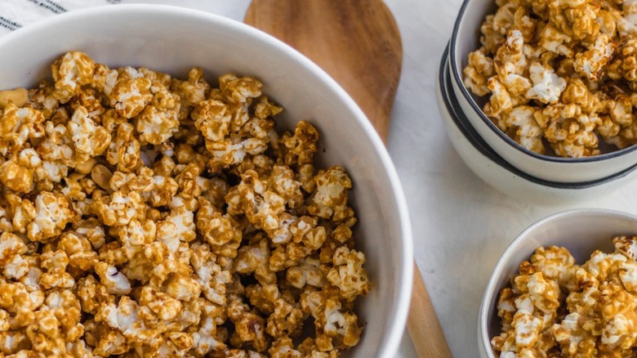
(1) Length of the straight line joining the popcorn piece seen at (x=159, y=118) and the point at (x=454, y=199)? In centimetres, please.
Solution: 20.0 cm
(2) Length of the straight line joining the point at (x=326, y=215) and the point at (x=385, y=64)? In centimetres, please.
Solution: 12.8 cm
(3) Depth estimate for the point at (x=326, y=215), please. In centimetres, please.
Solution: 65.8 cm
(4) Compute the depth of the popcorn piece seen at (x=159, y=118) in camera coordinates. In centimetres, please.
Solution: 64.4 cm
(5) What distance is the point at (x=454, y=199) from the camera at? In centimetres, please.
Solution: 75.5 cm
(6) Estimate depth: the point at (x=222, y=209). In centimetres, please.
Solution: 67.2 cm
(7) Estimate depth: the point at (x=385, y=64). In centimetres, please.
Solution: 74.6 cm
